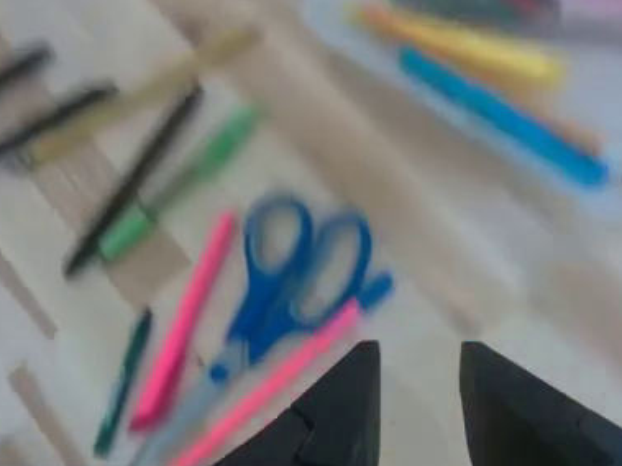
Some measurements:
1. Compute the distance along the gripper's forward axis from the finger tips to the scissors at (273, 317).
around 6.9 in
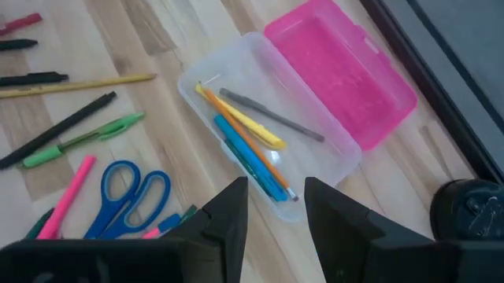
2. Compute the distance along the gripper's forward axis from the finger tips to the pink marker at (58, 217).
around 4.9 in
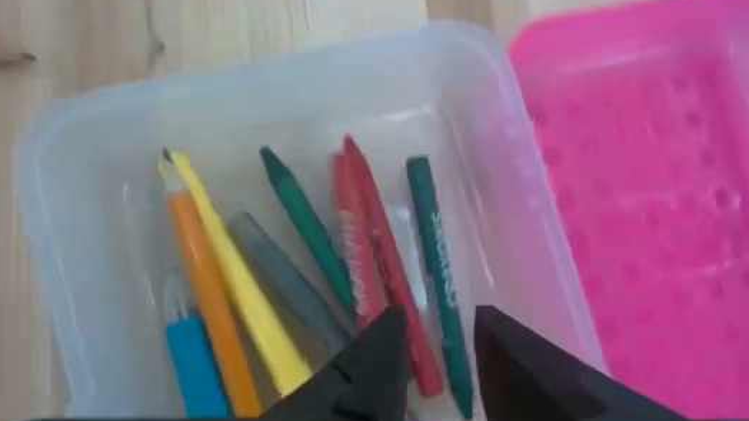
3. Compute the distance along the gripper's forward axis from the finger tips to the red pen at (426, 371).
around 1.2 in
